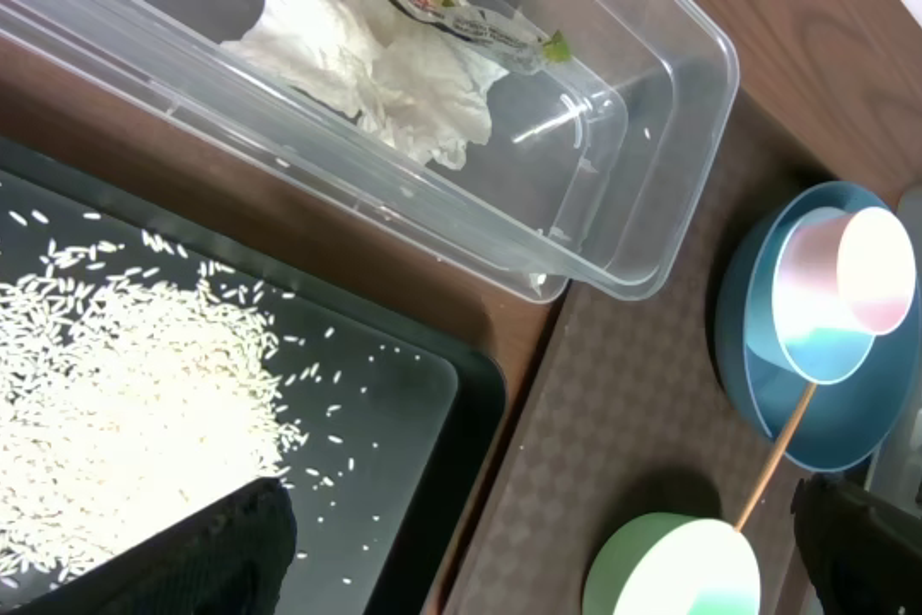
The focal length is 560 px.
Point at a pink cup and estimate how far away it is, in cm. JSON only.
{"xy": [846, 275], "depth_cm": 31.8}
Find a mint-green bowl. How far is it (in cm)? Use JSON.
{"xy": [675, 564], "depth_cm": 37.3}
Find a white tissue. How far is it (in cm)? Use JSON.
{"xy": [386, 69], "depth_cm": 23.9}
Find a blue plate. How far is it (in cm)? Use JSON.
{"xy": [856, 407], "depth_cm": 43.1}
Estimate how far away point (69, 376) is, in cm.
21.9
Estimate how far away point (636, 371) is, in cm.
35.9
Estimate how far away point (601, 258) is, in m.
0.271
